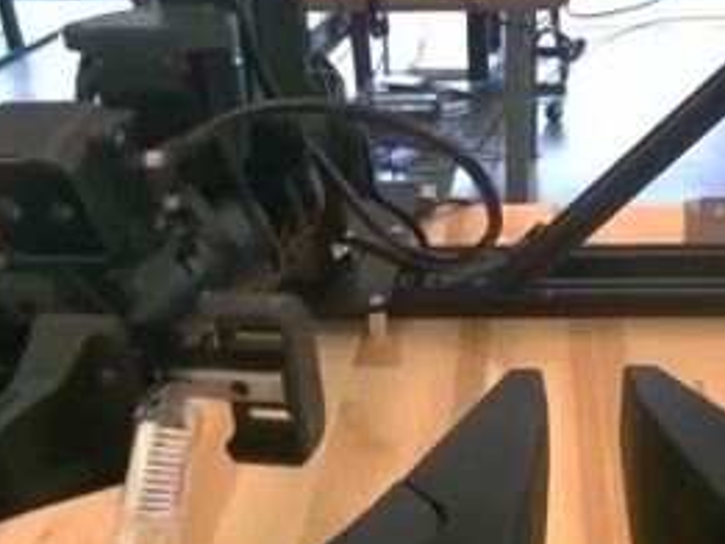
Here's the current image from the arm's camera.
In this image, the depth of the spot at [343, 351] is roughly 603 millimetres.
The spot at [315, 273] has a depth from the camera of 626 millimetres.
Comparing the spot at [198, 342] with the spot at [456, 73], the object at greater depth is the spot at [456, 73].
The camera is separated from the spot at [429, 43] by 3113 millimetres.
The Euclidean distance from the spot at [198, 342] to the spot at [429, 43] measures 2946 millimetres.
In camera coordinates, the spot at [129, 40] has a depth of 350 millimetres.
In the real scene, the spot at [129, 40] and the spot at [315, 273] are separated by 295 millimetres, point to point.
In this image, the depth of the spot at [404, 439] is roughly 516 millimetres.
